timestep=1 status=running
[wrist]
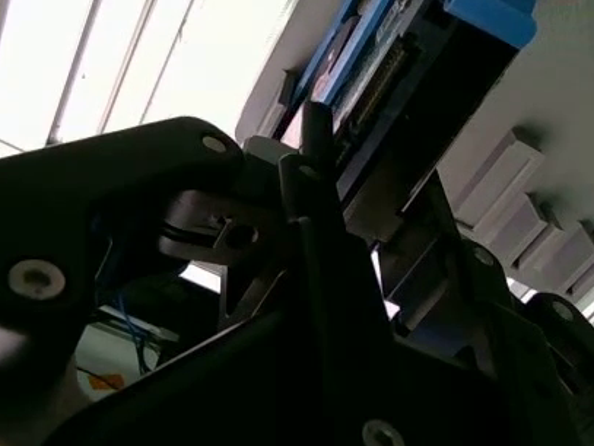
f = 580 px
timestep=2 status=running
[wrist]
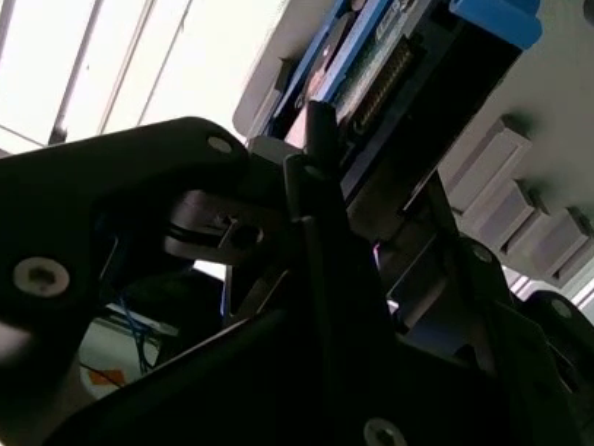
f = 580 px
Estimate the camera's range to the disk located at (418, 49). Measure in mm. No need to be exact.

around 124 mm

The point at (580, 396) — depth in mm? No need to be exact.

around 106 mm

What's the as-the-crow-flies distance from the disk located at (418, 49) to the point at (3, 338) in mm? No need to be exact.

around 97 mm

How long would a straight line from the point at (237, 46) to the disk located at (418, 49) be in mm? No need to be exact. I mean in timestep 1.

around 169 mm

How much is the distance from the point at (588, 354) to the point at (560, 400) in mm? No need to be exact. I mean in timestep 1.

around 29 mm

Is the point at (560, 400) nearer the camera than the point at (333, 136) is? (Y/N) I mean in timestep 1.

Y

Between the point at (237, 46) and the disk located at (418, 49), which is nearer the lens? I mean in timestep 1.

the disk located at (418, 49)

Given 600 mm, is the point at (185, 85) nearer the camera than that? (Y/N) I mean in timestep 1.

Y

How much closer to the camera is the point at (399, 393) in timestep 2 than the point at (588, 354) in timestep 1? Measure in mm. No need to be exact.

32 mm

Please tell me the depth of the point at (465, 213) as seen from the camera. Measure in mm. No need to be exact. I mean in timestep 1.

around 293 mm

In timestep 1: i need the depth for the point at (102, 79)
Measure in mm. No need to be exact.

around 288 mm

